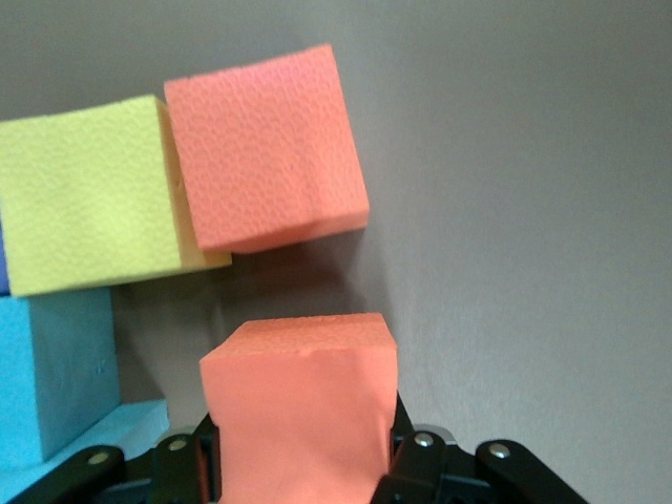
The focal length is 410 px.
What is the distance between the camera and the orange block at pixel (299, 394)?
Approximately 0.120 metres.

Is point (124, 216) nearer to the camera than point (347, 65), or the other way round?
Point (124, 216).

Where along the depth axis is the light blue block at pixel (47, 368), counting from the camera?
Approximately 0.149 metres.

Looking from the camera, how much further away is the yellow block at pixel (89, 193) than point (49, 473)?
Approximately 0.035 metres.

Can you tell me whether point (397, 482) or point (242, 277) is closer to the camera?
Point (397, 482).

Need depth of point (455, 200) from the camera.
Approximately 0.196 metres.

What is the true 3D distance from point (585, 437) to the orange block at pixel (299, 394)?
Approximately 0.155 metres.

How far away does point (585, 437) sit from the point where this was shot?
Approximately 0.192 metres.

